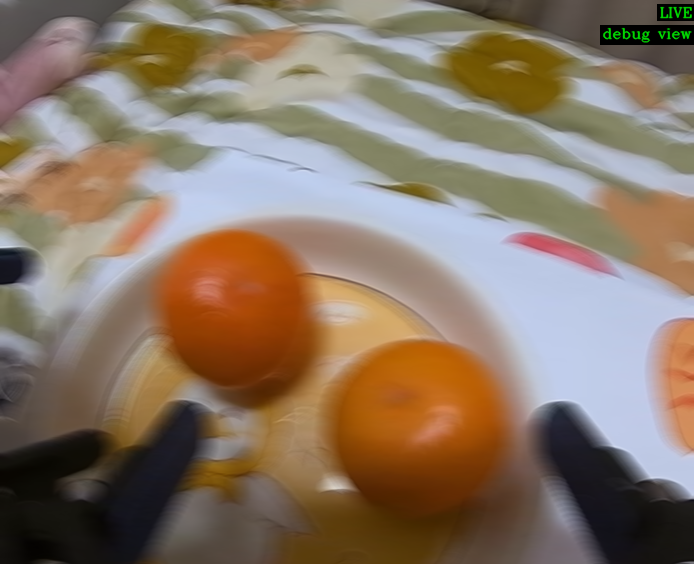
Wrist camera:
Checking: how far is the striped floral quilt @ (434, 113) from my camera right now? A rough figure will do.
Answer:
Around 58cm.
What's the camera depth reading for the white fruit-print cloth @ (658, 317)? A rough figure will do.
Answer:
Around 16cm.
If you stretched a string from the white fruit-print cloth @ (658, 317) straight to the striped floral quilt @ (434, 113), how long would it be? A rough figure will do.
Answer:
Around 51cm.
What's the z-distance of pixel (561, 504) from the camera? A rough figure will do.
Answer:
Around 12cm.
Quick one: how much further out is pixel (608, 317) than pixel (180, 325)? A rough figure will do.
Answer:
Around 4cm.
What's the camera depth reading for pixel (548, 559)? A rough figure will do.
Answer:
Around 11cm.
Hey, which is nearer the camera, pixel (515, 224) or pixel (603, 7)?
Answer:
Pixel (515, 224).
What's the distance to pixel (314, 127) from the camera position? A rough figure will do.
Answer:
Around 58cm.
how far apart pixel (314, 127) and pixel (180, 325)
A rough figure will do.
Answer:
Around 53cm.
